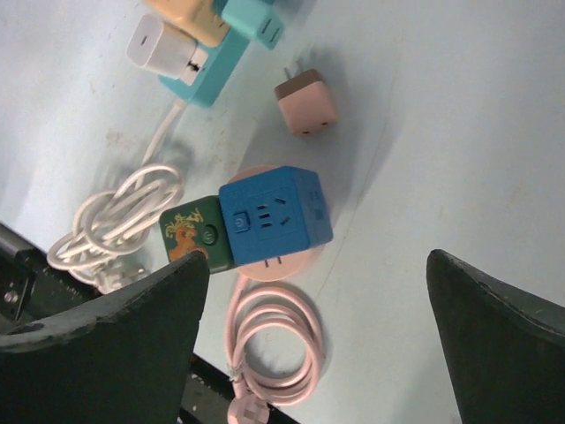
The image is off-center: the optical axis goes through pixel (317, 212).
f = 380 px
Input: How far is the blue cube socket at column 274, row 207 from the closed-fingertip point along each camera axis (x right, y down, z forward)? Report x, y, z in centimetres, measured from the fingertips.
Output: -2.9, -2.1, 11.0
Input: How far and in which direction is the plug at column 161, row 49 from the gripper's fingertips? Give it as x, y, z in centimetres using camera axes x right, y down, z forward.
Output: -12.8, -15.3, 16.4
